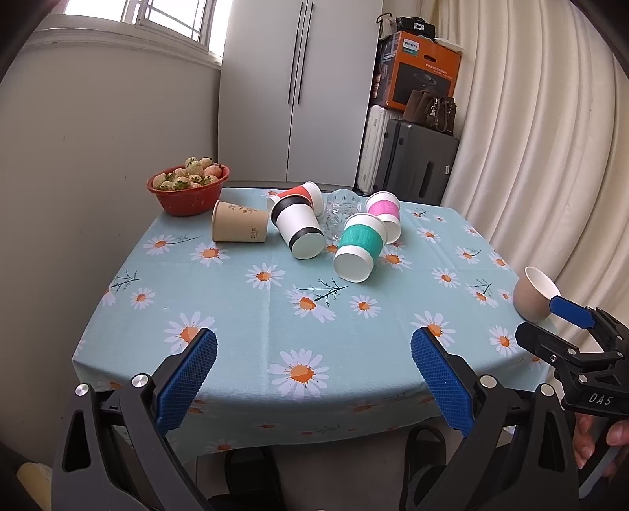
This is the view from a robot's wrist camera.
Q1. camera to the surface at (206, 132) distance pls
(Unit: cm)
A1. 125.5 cm

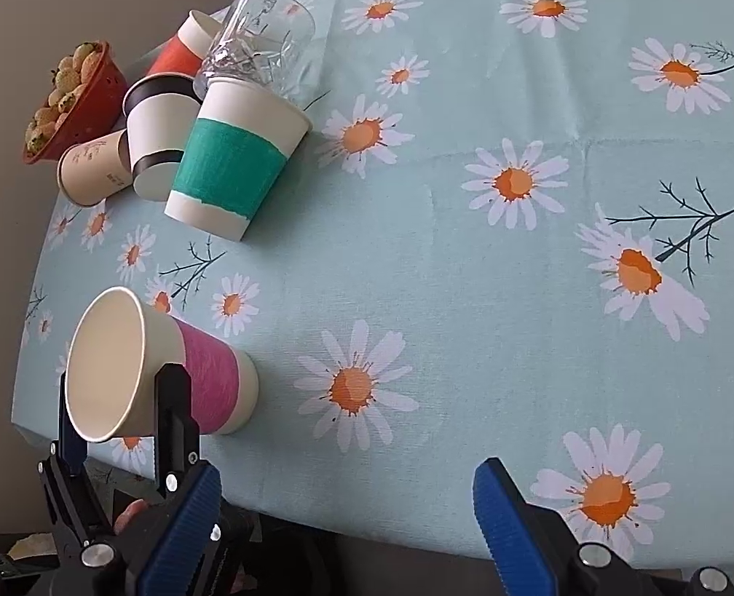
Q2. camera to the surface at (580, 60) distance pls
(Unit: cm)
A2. 21.7 cm

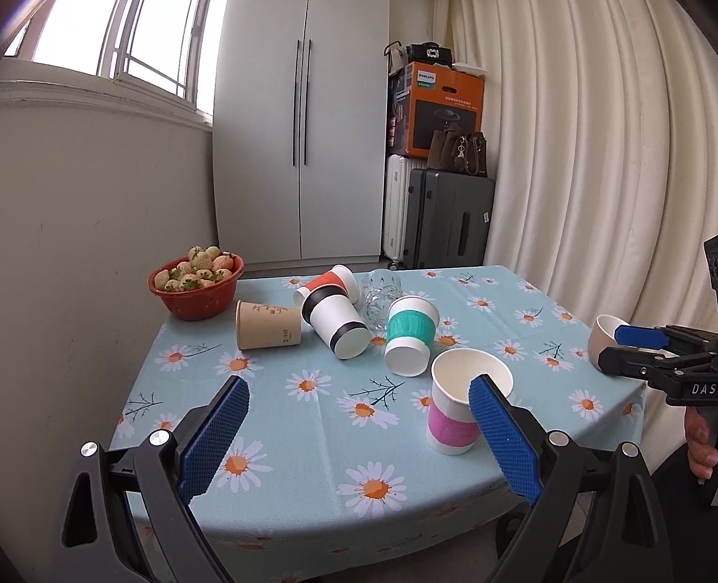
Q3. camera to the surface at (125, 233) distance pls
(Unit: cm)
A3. 62.1 cm

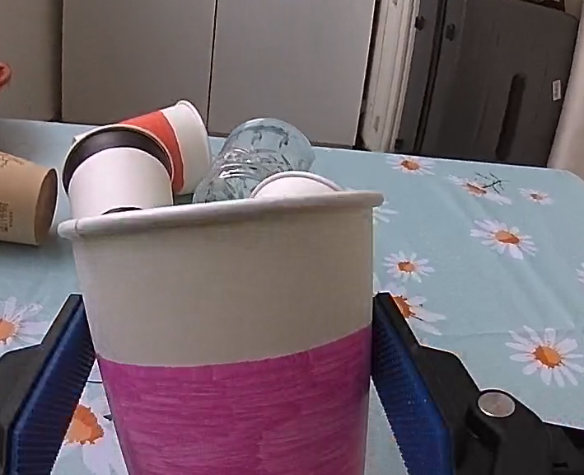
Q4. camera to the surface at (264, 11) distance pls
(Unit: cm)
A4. 146.9 cm

